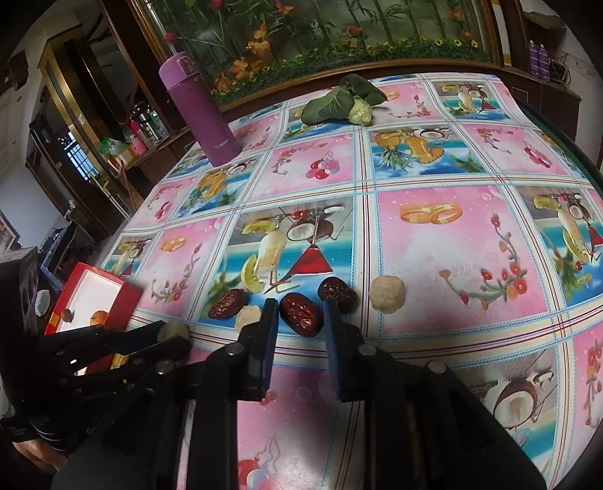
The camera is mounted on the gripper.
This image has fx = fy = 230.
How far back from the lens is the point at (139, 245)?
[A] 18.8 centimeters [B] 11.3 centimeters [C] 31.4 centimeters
C
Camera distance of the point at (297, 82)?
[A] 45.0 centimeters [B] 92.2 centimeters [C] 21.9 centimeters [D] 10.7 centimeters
B
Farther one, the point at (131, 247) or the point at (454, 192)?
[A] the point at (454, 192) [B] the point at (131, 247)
B
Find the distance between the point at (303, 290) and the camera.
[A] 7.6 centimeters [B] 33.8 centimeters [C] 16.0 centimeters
C
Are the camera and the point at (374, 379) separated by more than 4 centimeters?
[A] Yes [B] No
A
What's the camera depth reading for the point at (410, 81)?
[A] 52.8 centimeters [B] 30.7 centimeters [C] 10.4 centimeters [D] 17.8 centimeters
B
